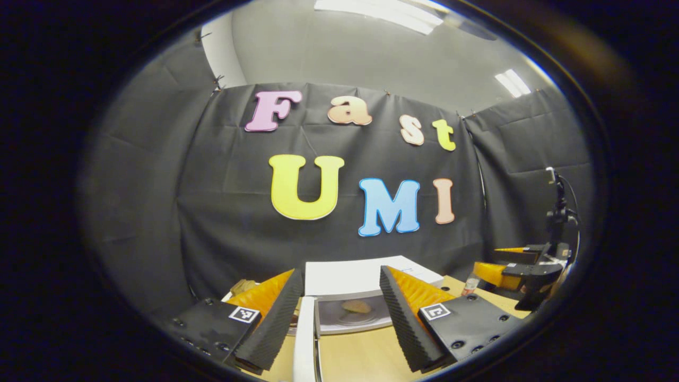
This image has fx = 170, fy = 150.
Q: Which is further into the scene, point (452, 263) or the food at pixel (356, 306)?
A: point (452, 263)
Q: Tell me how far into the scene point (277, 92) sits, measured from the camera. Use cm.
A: 81.1 centimetres
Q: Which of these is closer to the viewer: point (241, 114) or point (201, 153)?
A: point (201, 153)
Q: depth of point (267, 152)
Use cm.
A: 73.1 centimetres
